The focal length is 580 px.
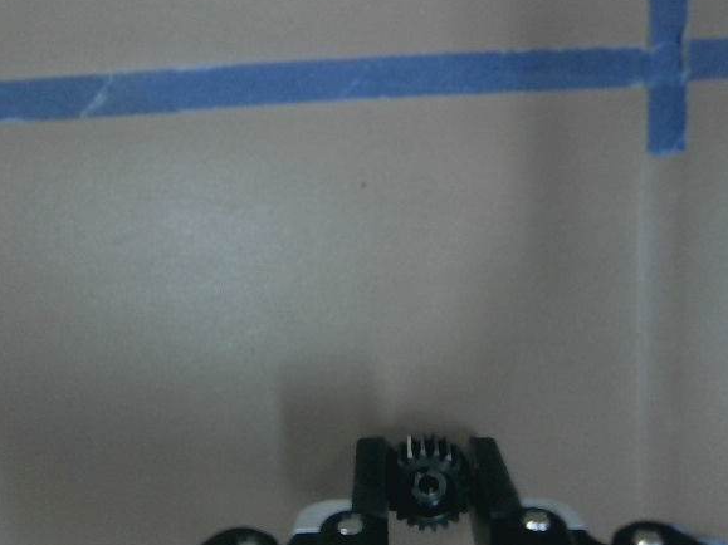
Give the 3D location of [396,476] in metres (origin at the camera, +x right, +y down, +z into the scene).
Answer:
(0.008, 0.049, 0.139)

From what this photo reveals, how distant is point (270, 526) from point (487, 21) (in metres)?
0.143

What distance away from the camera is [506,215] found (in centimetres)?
14.8

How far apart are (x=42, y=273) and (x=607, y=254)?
145mm

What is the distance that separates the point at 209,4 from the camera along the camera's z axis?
0.460 feet

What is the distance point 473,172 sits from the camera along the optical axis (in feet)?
0.480

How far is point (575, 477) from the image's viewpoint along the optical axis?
15.8cm

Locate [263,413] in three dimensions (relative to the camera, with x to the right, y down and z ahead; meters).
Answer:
(-0.027, 0.037, 0.156)

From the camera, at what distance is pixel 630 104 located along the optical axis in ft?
0.471

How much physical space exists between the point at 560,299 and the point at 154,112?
11.3 cm

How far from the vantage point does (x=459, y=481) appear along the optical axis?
0.137 meters

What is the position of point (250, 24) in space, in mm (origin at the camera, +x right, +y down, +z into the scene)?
(-27, -60, 141)

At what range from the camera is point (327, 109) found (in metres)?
0.144

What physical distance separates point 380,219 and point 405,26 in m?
0.047

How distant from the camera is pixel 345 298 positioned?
151mm

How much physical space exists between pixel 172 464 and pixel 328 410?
0.044 meters

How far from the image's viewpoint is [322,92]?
143 millimetres

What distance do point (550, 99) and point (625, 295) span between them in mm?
54
